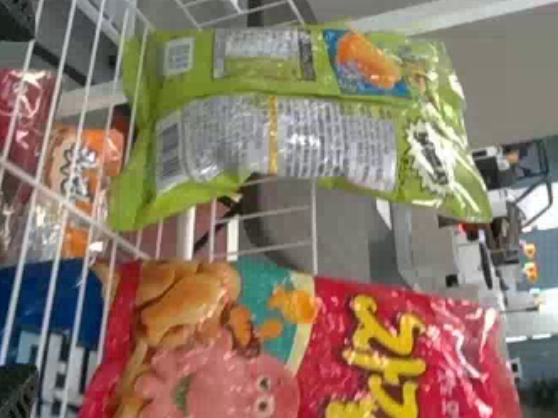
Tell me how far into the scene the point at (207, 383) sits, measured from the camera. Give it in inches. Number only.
13.0
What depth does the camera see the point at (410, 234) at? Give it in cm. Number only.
608.7
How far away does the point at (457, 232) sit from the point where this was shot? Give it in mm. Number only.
6892
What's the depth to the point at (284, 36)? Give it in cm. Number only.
44.3
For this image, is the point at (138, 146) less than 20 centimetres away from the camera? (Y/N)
N
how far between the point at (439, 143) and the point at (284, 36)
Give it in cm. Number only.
12.6
